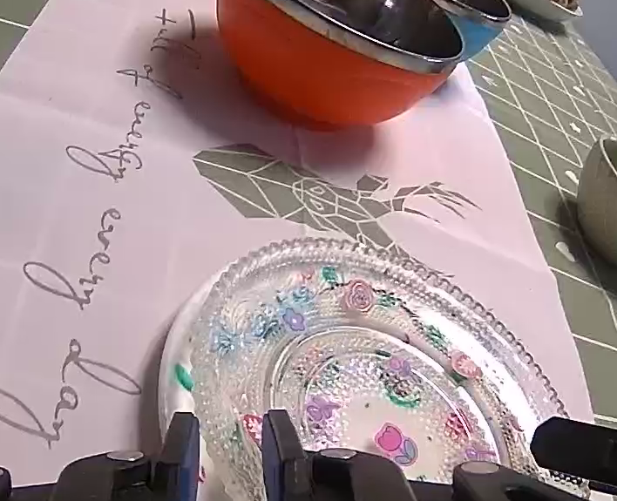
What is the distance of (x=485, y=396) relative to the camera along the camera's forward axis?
230 mm

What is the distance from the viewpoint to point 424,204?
1.080 feet

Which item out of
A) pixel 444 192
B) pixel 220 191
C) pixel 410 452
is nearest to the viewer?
pixel 410 452

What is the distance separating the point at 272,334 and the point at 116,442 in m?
0.060

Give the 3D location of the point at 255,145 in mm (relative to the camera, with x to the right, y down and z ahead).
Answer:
(-24, -48, 294)

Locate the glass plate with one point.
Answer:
(365,352)

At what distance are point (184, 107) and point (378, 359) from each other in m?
0.148

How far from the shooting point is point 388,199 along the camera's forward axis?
1.029ft

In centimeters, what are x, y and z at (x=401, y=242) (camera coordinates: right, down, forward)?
(4.3, -0.4, 29.6)

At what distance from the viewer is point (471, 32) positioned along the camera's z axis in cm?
38.8

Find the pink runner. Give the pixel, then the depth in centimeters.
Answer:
[25, 179], 22.0 centimeters

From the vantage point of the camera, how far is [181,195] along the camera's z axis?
251 mm

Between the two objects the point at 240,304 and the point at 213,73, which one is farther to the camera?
the point at 213,73

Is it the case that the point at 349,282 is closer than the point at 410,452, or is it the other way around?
the point at 410,452

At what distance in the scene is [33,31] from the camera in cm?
28.0

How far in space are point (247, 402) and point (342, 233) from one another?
116 millimetres

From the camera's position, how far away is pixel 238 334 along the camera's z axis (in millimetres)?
197

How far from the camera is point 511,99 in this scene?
19.79 inches

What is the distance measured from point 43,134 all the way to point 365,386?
0.155m
